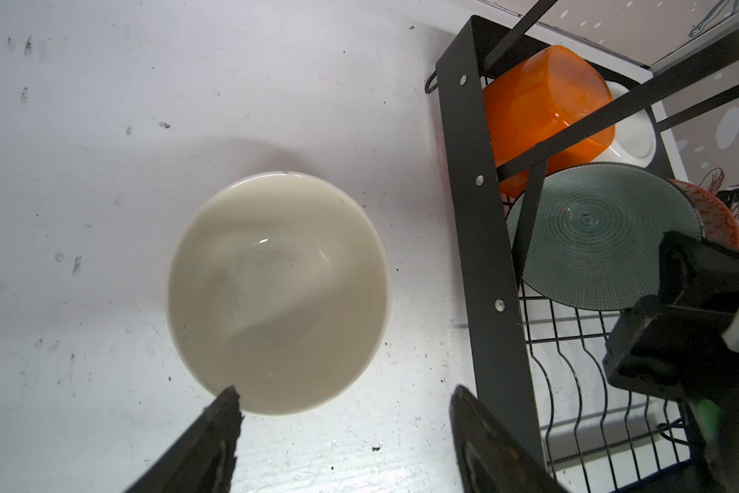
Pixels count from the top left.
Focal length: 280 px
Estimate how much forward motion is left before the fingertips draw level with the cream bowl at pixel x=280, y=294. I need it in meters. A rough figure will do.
0.10 meters or so.
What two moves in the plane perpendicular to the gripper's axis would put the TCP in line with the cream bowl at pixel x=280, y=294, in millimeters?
It's 44 millimeters to the left and 35 millimeters down in the gripper's frame.
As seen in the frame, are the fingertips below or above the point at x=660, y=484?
In the frame, the fingertips are above the point at x=660, y=484.
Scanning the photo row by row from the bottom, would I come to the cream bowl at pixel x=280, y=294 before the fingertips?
No.
